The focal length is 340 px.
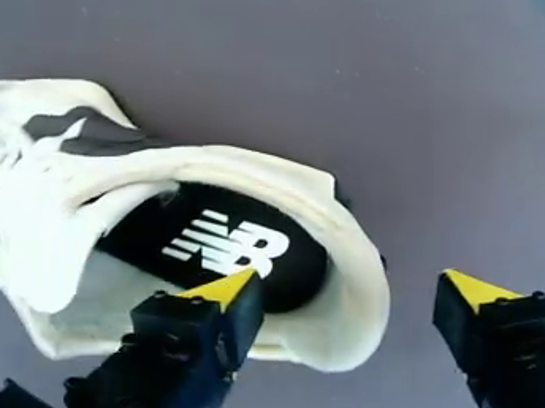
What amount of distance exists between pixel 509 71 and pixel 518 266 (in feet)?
0.56

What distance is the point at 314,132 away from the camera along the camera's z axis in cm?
19.9

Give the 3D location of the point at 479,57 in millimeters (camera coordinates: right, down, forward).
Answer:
(153, -109, 197)

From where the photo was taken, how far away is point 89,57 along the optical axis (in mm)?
180

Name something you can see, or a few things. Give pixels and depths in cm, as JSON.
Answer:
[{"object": "black insole", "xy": [219, 245], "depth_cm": 16.6}]

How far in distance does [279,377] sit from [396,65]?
23.8cm

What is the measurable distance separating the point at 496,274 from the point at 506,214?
0.05m

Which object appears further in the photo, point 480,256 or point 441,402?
point 441,402

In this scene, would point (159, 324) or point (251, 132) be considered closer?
point (159, 324)

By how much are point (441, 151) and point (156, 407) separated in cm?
22.1

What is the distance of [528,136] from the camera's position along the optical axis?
21.2 cm

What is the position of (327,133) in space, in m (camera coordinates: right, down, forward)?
(0.033, -0.043, 0.200)

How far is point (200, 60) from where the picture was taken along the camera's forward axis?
186 mm

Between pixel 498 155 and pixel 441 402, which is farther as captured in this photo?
pixel 441 402

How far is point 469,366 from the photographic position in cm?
7.5

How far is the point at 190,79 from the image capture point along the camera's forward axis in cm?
18.8

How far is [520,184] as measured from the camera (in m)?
0.22

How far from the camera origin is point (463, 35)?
0.19m
